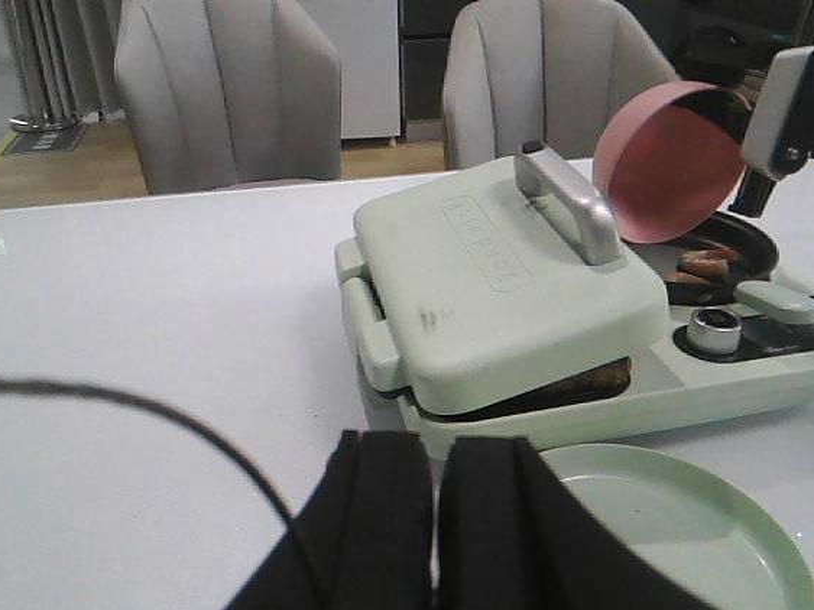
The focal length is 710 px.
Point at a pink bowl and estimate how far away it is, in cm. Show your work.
Location: (667, 166)
Endpoints: (663, 239), (674, 81)
Size in the image = sqrt((674 - 663)**2 + (239 - 81)**2) = 158 px
Actual size ~ 13.0 cm
Distance = focal length * actual size / size in the image = 710 * 13.0 / 158 = 58.4 cm
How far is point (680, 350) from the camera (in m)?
0.48
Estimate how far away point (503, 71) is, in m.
1.38
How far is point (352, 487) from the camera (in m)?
0.09
